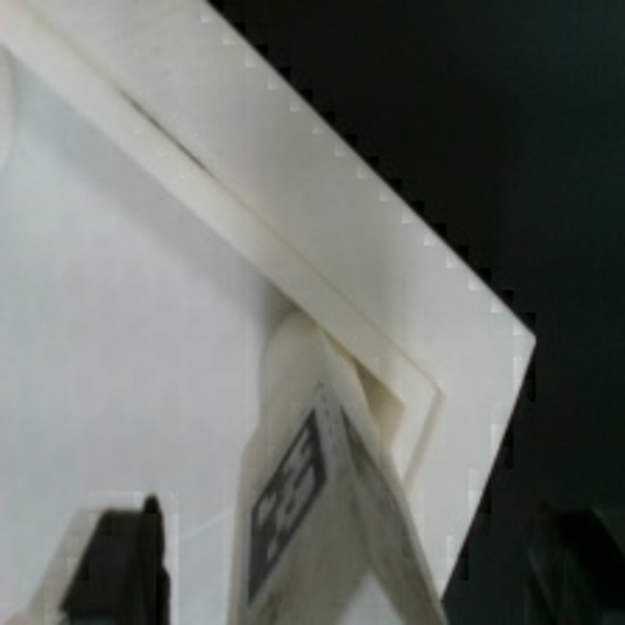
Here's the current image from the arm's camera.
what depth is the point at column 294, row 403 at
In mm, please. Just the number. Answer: 94
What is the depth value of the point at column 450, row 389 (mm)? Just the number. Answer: 125
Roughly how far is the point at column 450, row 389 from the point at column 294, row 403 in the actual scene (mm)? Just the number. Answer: 52
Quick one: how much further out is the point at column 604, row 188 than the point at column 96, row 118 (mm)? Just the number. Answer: 44
